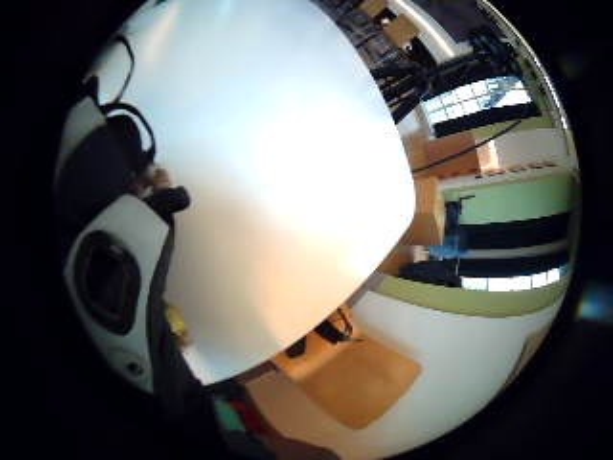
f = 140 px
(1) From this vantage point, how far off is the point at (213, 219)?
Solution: Around 3.0 inches.
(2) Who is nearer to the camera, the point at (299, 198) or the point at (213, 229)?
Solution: The point at (213, 229) is closer.
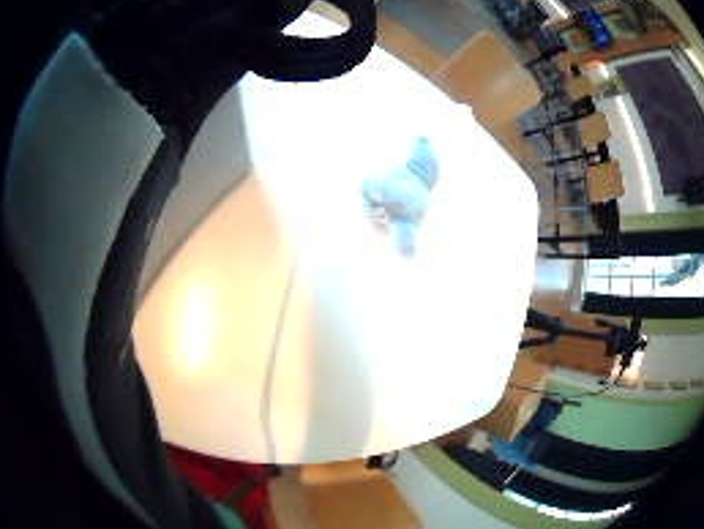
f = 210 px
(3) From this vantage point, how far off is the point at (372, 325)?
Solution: Around 10.8 inches.
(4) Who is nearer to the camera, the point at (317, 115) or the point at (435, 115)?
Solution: The point at (317, 115) is closer.
